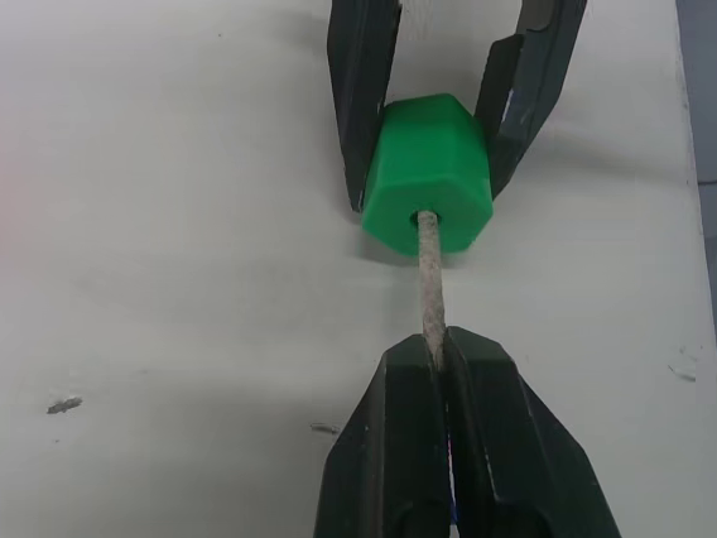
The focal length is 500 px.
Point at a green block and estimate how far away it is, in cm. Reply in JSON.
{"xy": [426, 178], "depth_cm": 11.1}
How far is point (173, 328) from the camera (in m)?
0.13
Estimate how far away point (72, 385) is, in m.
0.12
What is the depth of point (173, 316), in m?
0.13
